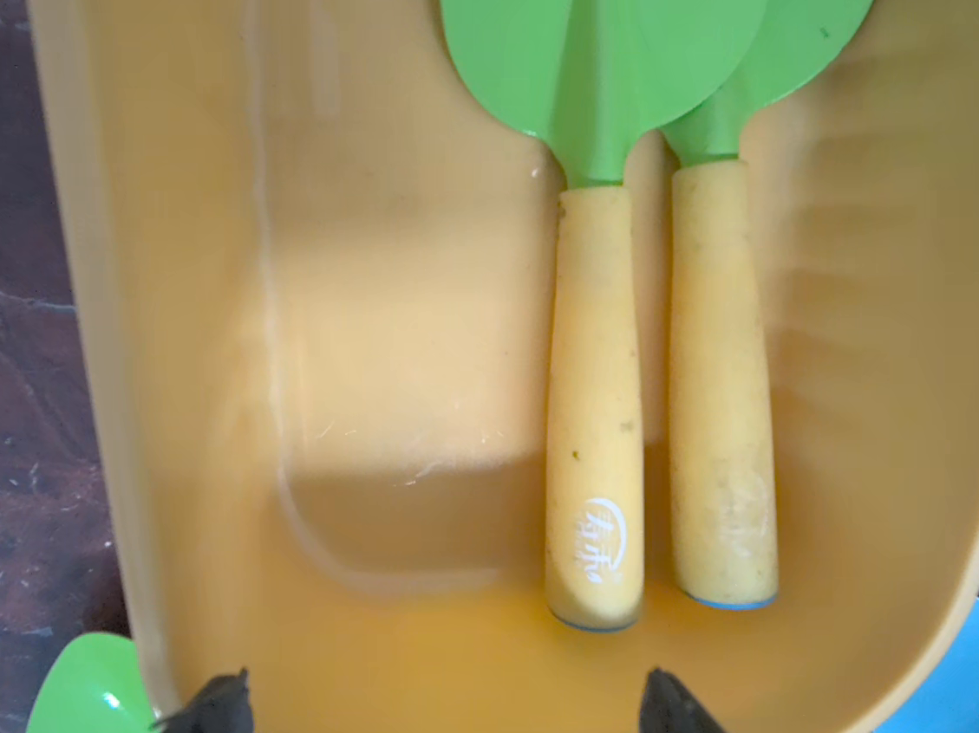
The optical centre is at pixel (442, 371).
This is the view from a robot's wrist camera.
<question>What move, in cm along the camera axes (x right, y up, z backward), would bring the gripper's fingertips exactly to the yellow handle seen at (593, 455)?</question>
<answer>3.5, 3.3, -4.1</answer>
